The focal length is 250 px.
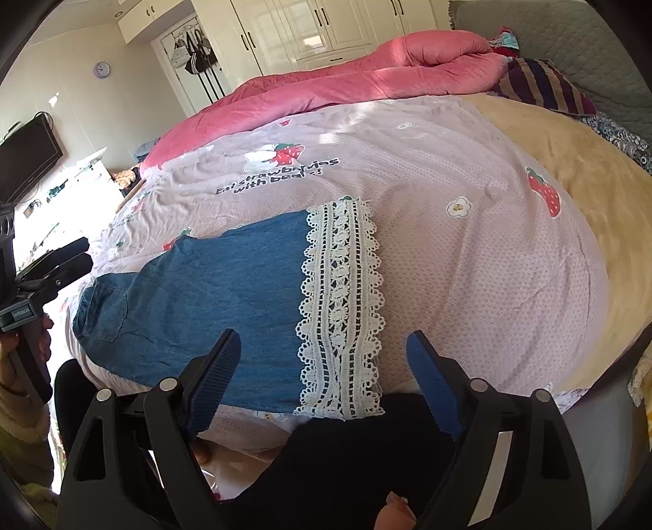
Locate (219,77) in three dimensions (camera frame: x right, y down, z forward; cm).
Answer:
(-138.3, -253.2, 236.7)

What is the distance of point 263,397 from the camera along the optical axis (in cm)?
17.7

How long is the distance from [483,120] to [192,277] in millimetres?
609

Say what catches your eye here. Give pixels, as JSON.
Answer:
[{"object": "white lace hem", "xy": [340, 299]}]

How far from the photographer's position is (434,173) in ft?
0.95

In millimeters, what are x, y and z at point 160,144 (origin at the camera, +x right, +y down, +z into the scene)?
(-788, -601, 906)

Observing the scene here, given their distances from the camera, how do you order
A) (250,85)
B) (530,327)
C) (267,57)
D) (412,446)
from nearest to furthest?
1. (412,446)
2. (530,327)
3. (250,85)
4. (267,57)

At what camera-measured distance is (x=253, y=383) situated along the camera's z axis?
0.18 metres

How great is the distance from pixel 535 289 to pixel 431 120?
397 mm

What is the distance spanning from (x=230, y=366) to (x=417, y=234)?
204 millimetres

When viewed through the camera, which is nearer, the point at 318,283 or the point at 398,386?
the point at 398,386

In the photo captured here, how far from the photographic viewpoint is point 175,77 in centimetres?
222.5

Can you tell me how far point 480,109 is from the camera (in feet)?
1.46

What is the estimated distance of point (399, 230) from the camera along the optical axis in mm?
240

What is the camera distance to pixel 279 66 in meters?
1.98

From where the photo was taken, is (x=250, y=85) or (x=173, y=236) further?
(x=250, y=85)

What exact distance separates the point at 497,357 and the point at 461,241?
4.37 inches

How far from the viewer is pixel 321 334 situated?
0.18m
